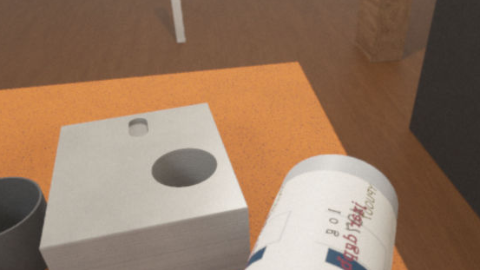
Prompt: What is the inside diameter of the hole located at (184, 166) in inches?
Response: 1.6

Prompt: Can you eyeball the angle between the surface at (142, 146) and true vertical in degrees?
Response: 90

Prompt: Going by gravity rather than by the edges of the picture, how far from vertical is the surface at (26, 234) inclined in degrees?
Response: 1

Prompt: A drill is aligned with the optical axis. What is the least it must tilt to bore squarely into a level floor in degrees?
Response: 58

